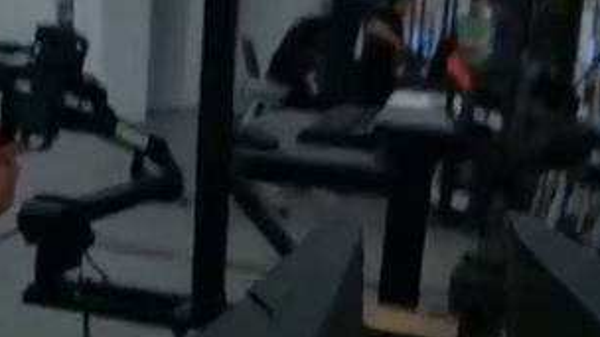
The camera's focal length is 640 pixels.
Q: point (220, 162) vs point (68, 4), which is further away
A: point (68, 4)
Q: How far off is point (525, 320) from point (241, 194), in m?
A: 0.766
Q: What's the camera depth reading for point (591, 138), in m?
A: 0.657
Q: Which has the lower depth value, point (172, 10) or point (52, 249)?
A: point (52, 249)
Q: Give the depth of point (241, 194) relative to the camera. Use m.
A: 0.848
Q: So how far away from us is point (525, 320) in this picture, in m?
A: 0.089
Q: Kindly provide the distance between point (172, 10) and point (52, 249). Use m.
A: 5.198
Q: Calculate the distance from point (591, 138) to point (220, 162). Use m.
A: 0.439
